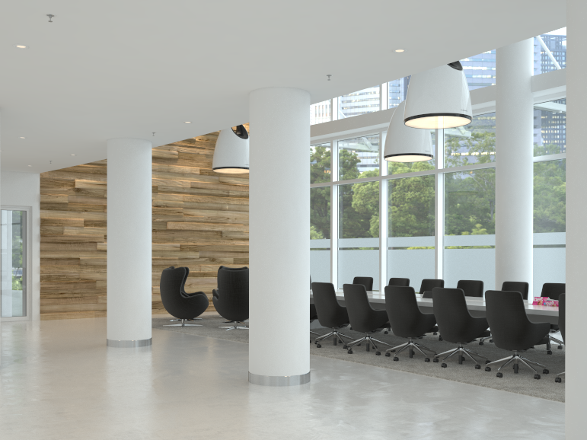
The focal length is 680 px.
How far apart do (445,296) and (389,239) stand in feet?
24.2

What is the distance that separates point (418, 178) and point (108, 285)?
7.51 m

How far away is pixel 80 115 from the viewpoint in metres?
8.53

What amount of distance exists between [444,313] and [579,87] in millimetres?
4479

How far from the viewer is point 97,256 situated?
1498 cm

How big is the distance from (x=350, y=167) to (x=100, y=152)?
6.74 metres

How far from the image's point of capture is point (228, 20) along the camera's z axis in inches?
202

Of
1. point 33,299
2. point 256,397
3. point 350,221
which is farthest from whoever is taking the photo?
point 350,221

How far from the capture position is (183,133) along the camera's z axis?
384 inches

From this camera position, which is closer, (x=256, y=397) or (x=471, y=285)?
(x=256, y=397)

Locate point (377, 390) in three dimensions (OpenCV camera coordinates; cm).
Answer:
(84, 171, 666)

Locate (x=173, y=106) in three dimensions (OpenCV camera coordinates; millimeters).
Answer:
(-1402, -1322, 8038)

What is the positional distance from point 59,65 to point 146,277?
4.42 meters

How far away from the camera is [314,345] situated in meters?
10.1

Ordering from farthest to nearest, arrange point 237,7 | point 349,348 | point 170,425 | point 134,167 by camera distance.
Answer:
point 134,167
point 349,348
point 170,425
point 237,7

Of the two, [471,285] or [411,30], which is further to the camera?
[471,285]

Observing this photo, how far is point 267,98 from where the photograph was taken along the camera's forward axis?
7096 mm

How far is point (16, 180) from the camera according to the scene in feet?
46.2

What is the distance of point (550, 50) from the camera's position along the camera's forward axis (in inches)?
492

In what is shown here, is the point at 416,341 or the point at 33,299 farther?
the point at 33,299

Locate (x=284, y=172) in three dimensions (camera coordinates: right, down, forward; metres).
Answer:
(-0.09, -0.49, 7.04)

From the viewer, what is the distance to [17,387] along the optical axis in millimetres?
6871

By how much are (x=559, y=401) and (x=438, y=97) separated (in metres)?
3.99
